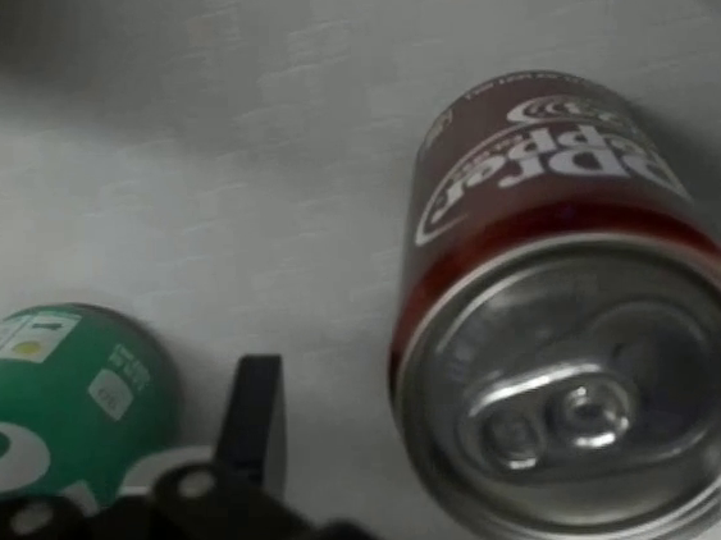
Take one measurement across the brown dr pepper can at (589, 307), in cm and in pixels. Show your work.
Actual size ≈ 5.2 cm
Endpoints: (404, 439), (706, 225)
Apparent size = sqrt((706 - 404)^2 + (439 - 225)^2) = 370 px
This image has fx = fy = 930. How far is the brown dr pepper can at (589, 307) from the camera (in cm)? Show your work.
Distance = focal length * actual size / apparent size = 930 * 5.2 / 370 = 13.1 cm
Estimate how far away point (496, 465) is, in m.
0.136
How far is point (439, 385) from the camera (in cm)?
13.2
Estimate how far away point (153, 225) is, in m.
0.241
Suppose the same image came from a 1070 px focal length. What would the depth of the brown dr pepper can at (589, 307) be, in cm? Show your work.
Distance = focal length * actual size / apparent size = 1070 * 5.2 / 370 = 15.0 cm
